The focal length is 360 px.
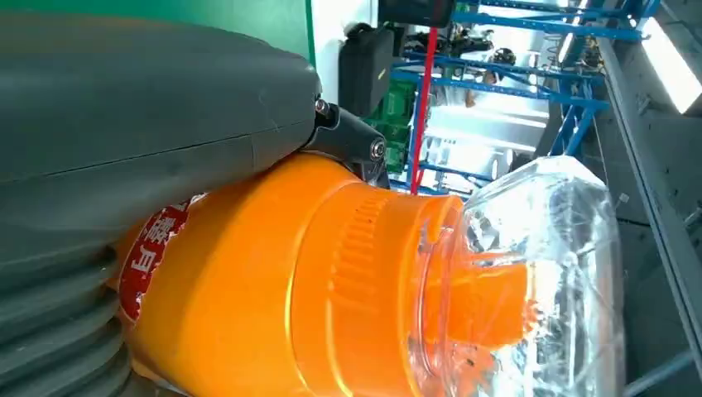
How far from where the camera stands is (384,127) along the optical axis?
2811 millimetres

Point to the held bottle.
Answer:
[273,298]
